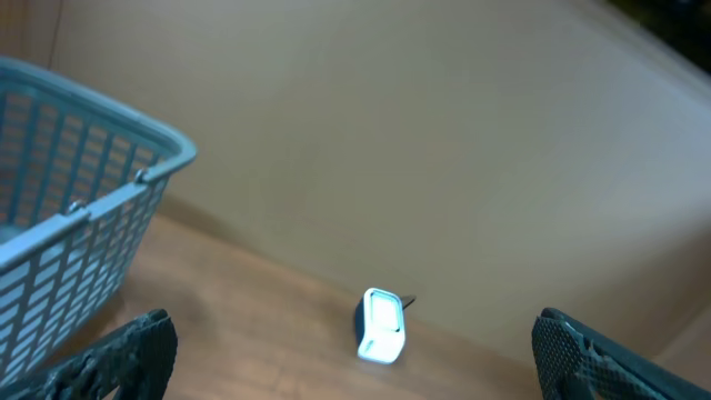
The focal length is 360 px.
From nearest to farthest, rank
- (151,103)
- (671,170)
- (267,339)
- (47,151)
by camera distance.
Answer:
1. (47,151)
2. (267,339)
3. (151,103)
4. (671,170)

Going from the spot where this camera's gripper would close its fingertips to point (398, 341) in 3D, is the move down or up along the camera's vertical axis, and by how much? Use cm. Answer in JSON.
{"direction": "down", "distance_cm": 24.6}

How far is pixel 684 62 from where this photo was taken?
687 mm

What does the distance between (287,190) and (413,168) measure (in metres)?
0.274

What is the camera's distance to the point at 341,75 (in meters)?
0.687

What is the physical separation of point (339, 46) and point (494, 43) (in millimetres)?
290

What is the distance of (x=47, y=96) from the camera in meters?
0.484

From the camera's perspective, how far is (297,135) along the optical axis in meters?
0.731

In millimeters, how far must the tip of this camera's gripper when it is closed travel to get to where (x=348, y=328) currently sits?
725

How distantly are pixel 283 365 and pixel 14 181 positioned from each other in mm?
500

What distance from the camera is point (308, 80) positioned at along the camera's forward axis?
2.262 ft

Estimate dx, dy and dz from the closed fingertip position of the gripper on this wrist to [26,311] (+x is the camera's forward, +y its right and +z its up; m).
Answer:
(0.217, -0.289, -0.063)

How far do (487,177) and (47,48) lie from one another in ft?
2.914

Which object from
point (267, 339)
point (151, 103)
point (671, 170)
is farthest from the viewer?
point (671, 170)

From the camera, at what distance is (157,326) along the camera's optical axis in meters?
0.087

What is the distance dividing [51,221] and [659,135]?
99.6 cm

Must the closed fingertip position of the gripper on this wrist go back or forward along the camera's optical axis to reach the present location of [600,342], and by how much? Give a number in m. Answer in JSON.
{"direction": "back", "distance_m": 0.023}

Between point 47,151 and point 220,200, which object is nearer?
point 47,151

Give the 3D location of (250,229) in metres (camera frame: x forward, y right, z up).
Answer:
(0.813, -0.240, -0.065)

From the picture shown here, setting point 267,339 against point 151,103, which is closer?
point 267,339

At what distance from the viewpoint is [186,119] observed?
71.4cm

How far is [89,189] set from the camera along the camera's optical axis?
543mm

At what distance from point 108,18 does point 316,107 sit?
1.315ft

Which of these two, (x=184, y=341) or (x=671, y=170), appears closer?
(x=184, y=341)

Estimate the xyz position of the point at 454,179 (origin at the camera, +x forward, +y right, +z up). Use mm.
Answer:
(772, 209, 45)

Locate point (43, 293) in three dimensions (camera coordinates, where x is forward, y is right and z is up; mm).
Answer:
(320, -281, -84)

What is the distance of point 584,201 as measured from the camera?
2.610ft
